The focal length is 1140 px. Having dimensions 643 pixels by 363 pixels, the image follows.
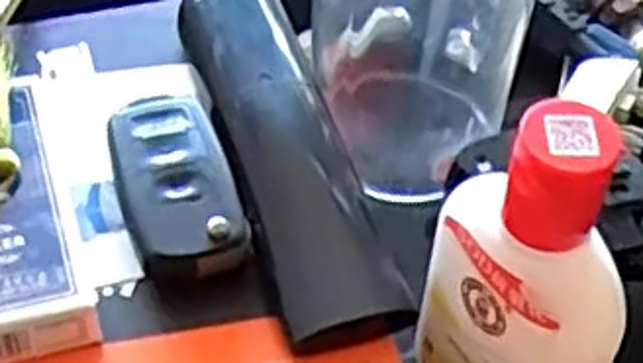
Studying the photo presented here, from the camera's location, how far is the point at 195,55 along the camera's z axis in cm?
37.6

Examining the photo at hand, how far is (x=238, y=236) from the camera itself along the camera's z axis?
322 millimetres

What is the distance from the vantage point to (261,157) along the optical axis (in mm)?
343

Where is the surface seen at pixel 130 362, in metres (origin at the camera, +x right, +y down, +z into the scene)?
(-0.053, 0.049, 0.311)

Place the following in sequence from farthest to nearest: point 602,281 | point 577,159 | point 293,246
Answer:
point 293,246, point 602,281, point 577,159

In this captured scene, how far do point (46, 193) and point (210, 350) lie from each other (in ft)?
0.213

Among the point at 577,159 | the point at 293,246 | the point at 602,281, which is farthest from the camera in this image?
the point at 293,246

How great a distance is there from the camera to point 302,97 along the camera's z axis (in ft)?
1.159

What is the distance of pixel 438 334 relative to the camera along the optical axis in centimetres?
34.1

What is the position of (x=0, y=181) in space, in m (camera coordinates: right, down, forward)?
(-0.091, 0.000, 0.321)

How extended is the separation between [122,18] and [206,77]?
0.166ft

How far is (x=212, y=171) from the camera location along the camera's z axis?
33.3 centimetres

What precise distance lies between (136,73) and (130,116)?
4.1cm

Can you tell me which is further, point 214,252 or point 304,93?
point 304,93

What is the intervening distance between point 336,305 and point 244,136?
0.065 meters

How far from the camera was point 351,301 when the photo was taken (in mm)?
315

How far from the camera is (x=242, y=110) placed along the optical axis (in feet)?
1.151

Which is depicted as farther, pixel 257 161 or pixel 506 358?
pixel 257 161

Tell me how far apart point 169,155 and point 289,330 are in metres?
0.065

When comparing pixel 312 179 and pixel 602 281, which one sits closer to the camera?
pixel 602 281

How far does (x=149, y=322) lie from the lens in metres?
0.331

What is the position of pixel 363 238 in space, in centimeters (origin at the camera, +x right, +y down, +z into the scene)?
(1.2, 1.6, 32.6)

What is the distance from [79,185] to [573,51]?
21.6 cm
